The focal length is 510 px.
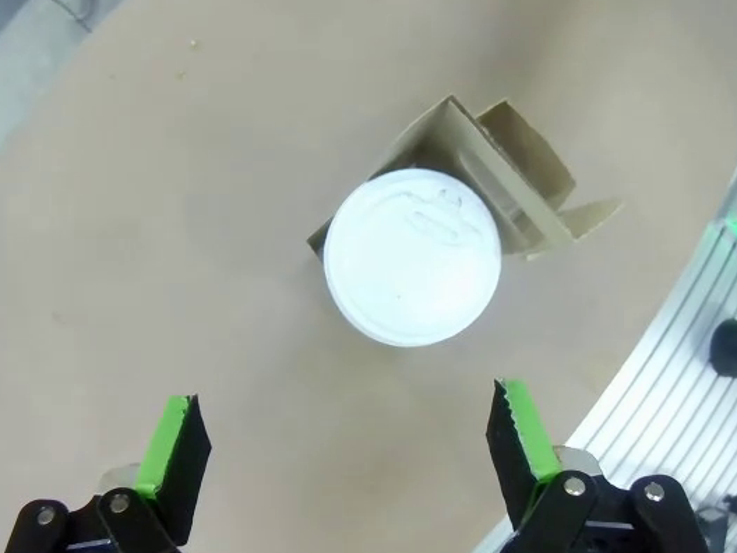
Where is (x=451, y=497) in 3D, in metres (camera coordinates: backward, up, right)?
(-0.421, -0.198, 0.076)

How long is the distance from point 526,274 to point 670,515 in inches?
14.27

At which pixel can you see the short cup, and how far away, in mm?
[412, 256], 248 mm

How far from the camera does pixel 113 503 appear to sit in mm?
89

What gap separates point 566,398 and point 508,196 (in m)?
0.27

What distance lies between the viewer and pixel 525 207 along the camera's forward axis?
0.769ft

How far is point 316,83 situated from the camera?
1.403ft

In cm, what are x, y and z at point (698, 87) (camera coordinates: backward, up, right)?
(-44.9, 20.6, 36.8)

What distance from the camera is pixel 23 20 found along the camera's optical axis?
4.245 ft

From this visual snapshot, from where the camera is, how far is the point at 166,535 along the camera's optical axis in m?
0.08

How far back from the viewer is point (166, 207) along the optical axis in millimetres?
419

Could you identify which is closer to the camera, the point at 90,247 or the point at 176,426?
the point at 176,426

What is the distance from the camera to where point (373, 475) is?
418mm

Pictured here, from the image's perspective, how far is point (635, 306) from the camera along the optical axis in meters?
0.44

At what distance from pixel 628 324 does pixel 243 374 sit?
35.5 cm

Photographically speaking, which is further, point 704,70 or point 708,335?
point 708,335

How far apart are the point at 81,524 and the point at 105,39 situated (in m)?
0.48

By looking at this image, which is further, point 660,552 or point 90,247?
point 90,247
